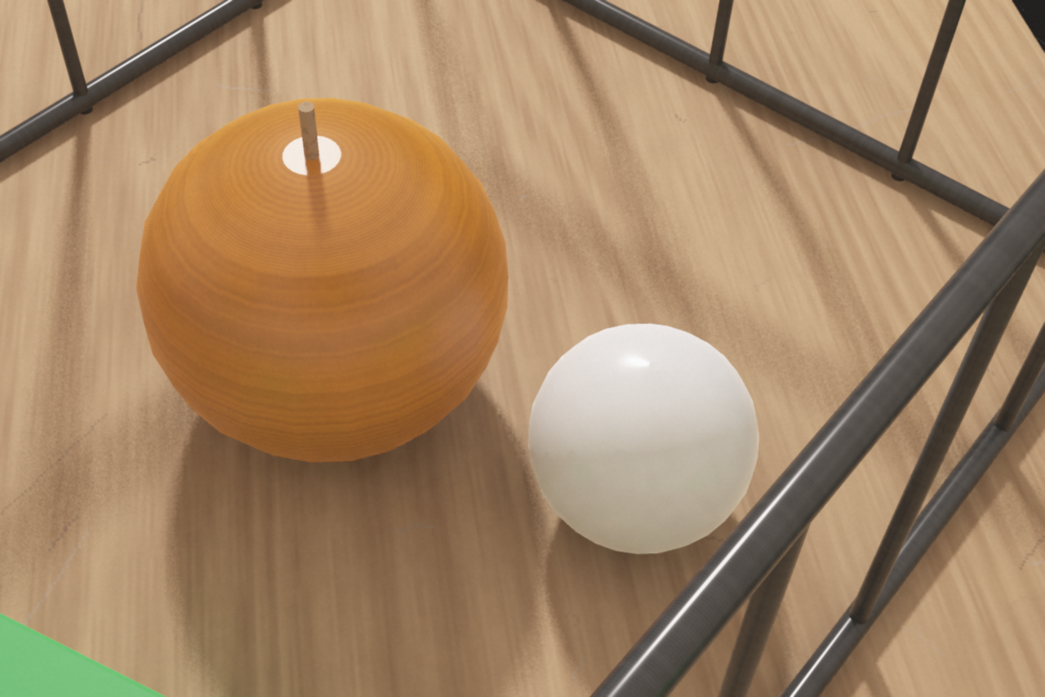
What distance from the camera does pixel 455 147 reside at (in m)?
0.312

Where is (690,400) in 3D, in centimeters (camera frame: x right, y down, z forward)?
(2.7, 0.8, 21.9)

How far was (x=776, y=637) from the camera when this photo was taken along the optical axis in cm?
23.5

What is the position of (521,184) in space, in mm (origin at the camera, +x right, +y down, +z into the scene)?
(0, -37, 305)

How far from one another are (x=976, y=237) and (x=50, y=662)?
0.210 m

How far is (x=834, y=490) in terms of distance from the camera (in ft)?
0.417

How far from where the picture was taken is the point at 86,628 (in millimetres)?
232

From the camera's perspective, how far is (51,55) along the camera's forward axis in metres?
0.328

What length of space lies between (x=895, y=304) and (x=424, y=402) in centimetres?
11.2

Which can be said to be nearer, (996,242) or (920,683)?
(996,242)

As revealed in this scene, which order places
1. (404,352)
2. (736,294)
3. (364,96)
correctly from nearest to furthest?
1. (404,352)
2. (736,294)
3. (364,96)

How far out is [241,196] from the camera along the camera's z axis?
21.7 centimetres

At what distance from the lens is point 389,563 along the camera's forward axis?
0.793ft

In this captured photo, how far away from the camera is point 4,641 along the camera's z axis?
0.189 meters

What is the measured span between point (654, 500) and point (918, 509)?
4.1 centimetres

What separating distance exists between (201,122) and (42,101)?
3.8 cm

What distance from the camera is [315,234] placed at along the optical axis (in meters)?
0.213

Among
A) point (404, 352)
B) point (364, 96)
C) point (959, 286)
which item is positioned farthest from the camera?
point (364, 96)

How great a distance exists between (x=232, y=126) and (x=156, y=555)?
0.252 feet

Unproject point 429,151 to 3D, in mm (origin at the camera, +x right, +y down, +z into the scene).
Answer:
(-16, -33, 230)

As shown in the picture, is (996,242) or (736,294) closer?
(996,242)

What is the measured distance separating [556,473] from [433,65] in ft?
0.461

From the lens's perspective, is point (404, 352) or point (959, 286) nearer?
point (959, 286)
